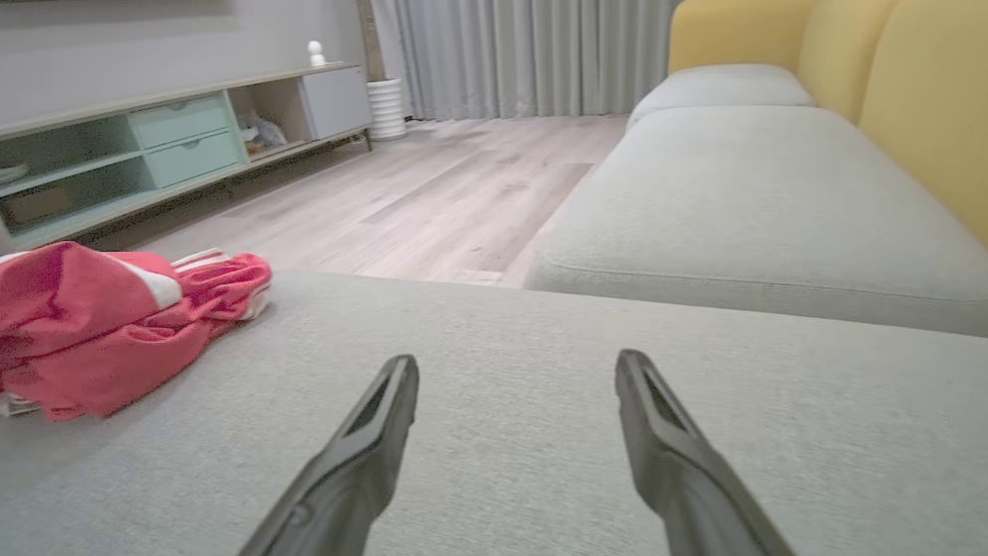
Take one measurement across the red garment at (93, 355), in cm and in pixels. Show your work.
Actual span ≈ 12.0 cm
Edges: (91, 414), (97, 252)
Apparent span = √((97 − 91)² + (414 − 252)²) = 162 px
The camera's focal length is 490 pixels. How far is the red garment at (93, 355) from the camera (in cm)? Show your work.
Depth = focal length × actual span ÷ apparent span = 490 × 12.0 ÷ 162 = 36.3 cm
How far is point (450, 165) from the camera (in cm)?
264.8
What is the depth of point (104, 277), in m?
0.352
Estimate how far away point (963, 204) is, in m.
0.699
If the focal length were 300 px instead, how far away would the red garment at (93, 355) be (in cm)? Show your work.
Depth = focal length × actual span ÷ apparent span = 300 × 12.0 ÷ 162 = 22.2 cm
